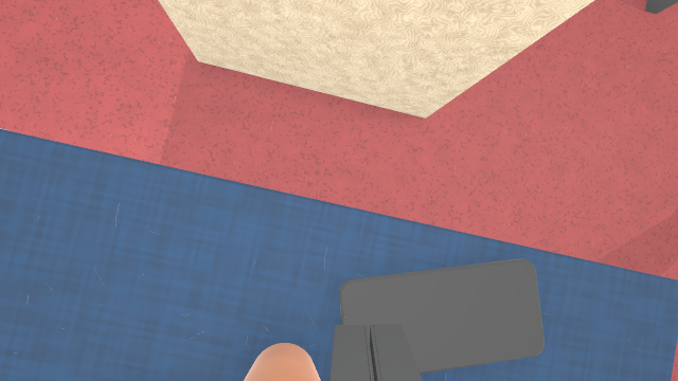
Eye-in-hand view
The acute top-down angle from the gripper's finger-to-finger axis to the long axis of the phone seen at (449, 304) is 5°.
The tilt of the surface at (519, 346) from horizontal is 0°.
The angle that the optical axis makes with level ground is 83°.
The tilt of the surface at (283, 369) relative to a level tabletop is 84°.
